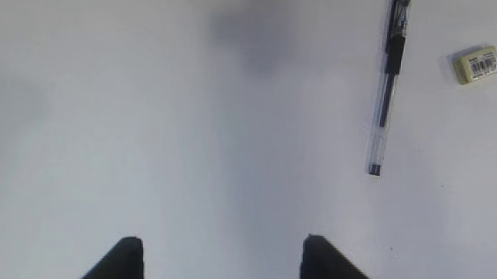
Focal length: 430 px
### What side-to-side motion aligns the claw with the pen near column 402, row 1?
14.6cm right

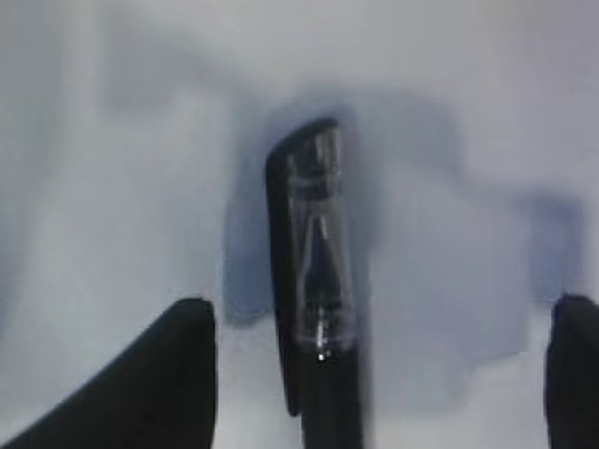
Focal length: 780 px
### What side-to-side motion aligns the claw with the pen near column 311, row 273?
1.1cm left

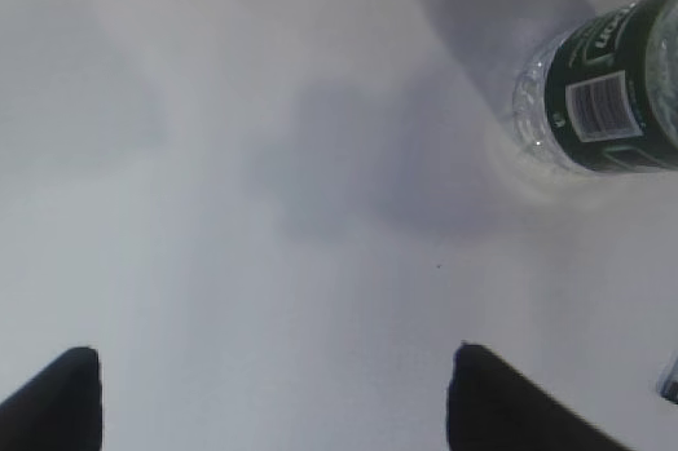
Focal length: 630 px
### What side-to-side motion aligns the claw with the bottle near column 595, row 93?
10.5cm right

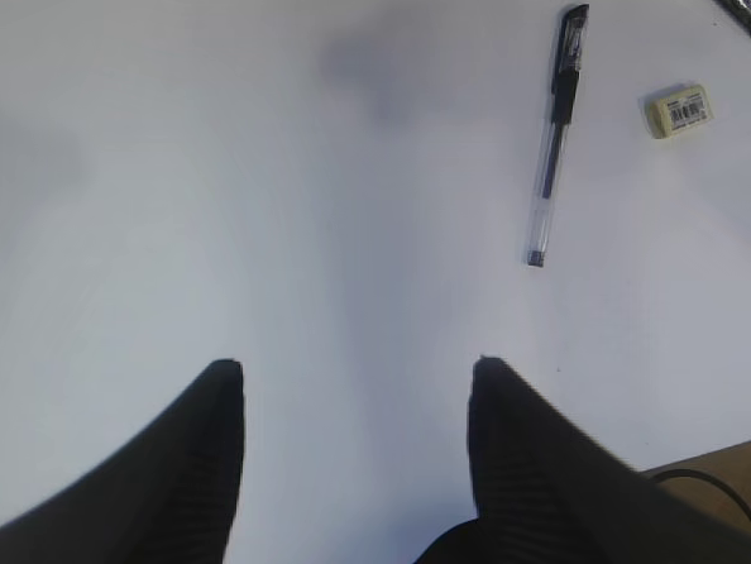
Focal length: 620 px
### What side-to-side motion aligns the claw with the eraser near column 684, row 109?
19.2cm right

